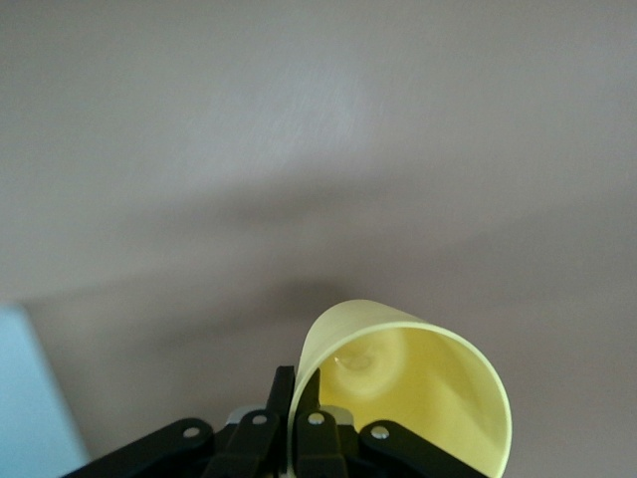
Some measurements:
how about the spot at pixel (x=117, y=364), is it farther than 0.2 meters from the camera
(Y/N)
Y.
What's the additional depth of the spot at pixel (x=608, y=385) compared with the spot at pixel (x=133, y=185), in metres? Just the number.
0.06
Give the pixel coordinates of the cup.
(x=419, y=383)
